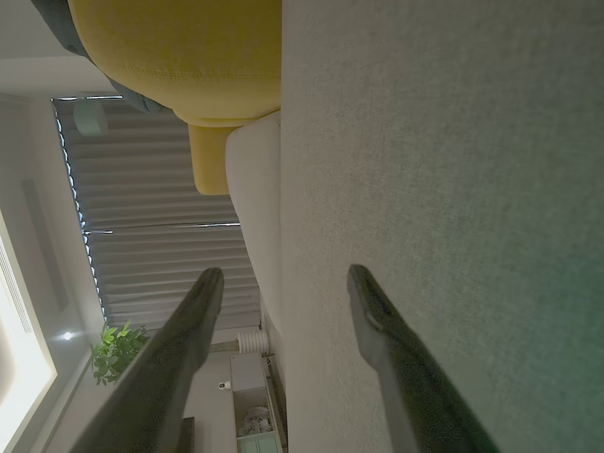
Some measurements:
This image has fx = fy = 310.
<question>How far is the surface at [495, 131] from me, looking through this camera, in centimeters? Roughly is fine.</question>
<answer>Approx. 11 cm</answer>
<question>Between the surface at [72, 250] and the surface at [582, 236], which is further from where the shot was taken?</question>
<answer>The surface at [72, 250]</answer>
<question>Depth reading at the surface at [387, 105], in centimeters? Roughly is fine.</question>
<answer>Approx. 16 cm</answer>
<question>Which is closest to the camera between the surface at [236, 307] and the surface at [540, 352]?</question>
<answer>The surface at [540, 352]</answer>
